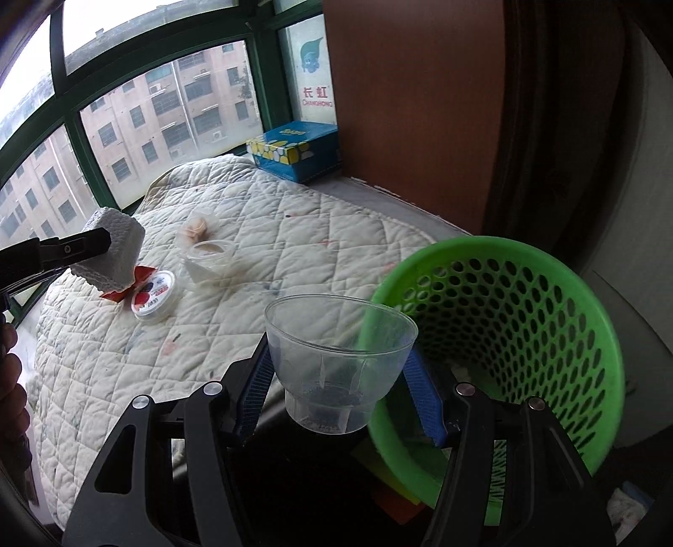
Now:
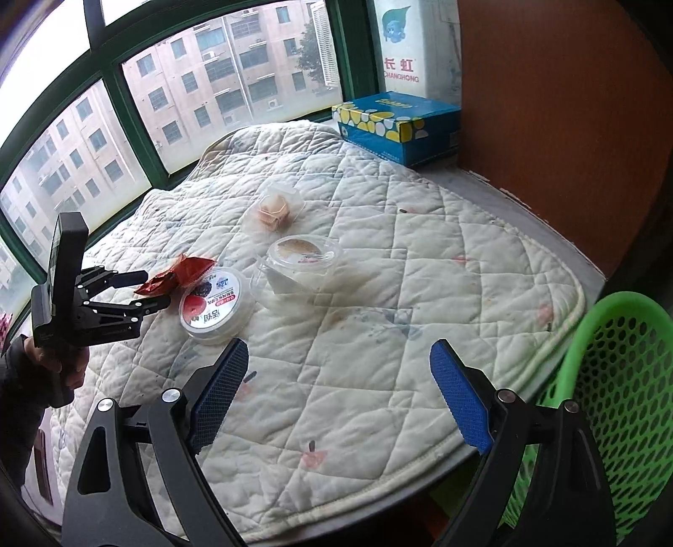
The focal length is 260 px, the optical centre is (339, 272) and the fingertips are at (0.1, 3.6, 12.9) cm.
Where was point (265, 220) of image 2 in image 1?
[190, 235]
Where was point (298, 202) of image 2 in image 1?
[215, 221]
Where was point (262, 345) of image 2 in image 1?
[185, 316]
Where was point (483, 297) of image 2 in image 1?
[338, 264]
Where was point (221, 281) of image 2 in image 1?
[159, 280]
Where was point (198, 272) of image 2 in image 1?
[144, 277]
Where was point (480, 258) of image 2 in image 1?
[340, 239]
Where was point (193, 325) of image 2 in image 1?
[140, 311]
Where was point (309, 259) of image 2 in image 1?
[210, 253]
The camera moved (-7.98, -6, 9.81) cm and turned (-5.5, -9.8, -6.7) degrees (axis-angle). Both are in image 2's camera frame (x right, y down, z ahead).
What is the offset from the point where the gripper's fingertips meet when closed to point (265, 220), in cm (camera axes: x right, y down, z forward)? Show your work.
In image 1: (190, 235)
Lens distortion: too large to triangulate
Depth ≈ 32.7 cm
Right of the camera ≈ -9.7 cm
Down from the camera ≈ -6.8 cm
Offset = (right, down, depth) − fingertips = (-9.7, -6.8, 32.7) − (0.1, 3.6, 12.9) = (-9.8, -10.4, 19.8) cm
Would closing now pinch that exact spot? no
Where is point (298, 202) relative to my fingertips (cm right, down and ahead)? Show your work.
In image 1: (215, 221)
Lens distortion: too large to triangulate
Depth ≈ 34.5 cm
Right of the camera ≈ -5.6 cm
Down from the camera ≈ -9.6 cm
Offset = (right, down, depth) − fingertips = (-5.6, -9.6, 34.5) − (0.1, 3.6, 12.9) = (-5.7, -13.2, 21.6) cm
Would closing now pinch that exact spot? no
